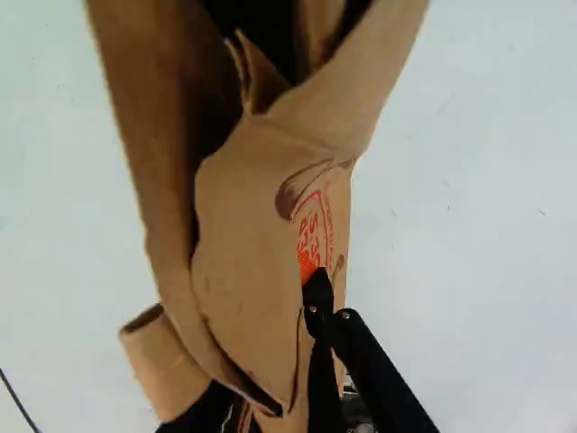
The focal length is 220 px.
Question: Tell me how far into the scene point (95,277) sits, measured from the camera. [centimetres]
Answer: approx. 63.8 cm

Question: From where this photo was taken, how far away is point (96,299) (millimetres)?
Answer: approx. 655 mm

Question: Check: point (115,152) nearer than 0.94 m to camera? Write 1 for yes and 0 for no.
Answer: 1

